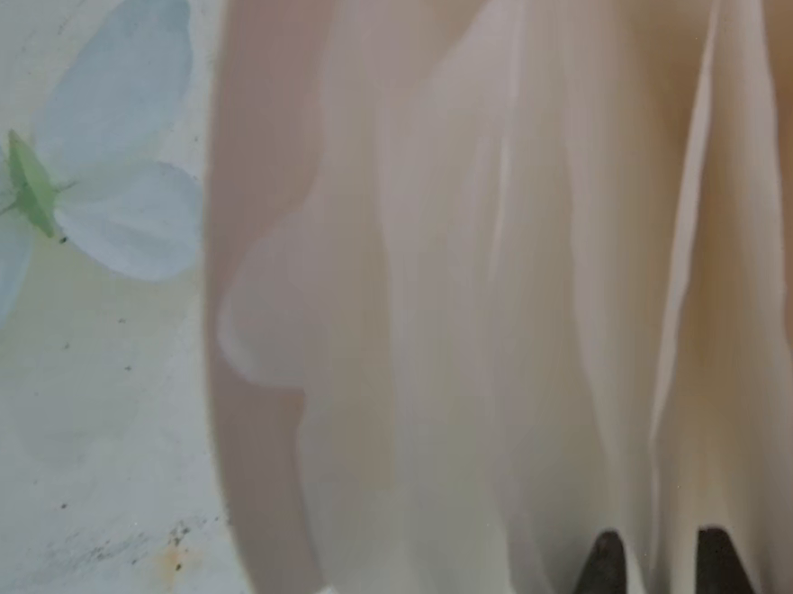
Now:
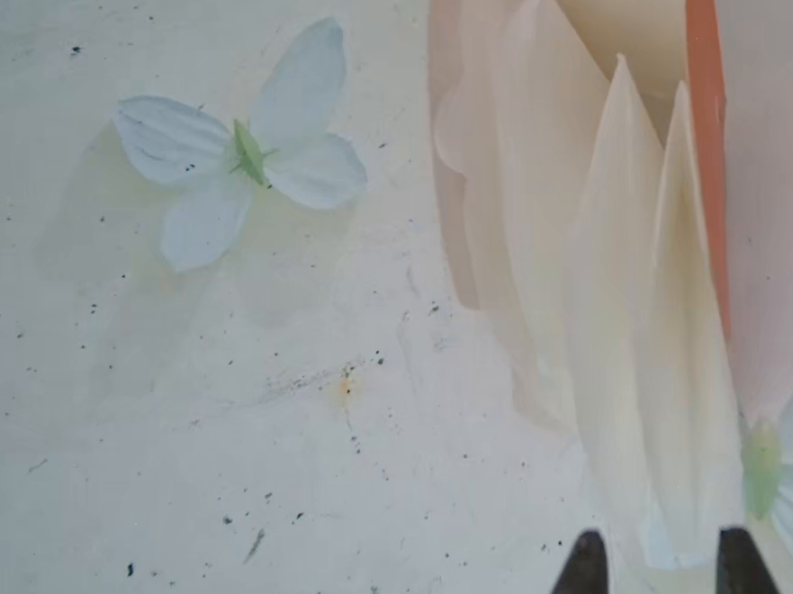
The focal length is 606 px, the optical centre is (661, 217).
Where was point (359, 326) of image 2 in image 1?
[199, 464]
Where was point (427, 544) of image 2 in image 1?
out of view
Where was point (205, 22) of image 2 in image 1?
out of view
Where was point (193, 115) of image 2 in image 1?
out of view
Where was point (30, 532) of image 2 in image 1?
out of view
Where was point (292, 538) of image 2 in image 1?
out of view
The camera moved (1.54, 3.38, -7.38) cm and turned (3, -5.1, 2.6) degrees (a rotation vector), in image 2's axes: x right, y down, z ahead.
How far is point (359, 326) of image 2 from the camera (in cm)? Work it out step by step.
In image 1: (199, 464)
Lens distortion: small, but non-square pixels can throw off triangulation
Estimated depth ≈ 23.9 cm
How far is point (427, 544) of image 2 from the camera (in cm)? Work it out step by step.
In image 1: out of view, so can't triangulate
Estimated depth ≈ 22.0 cm
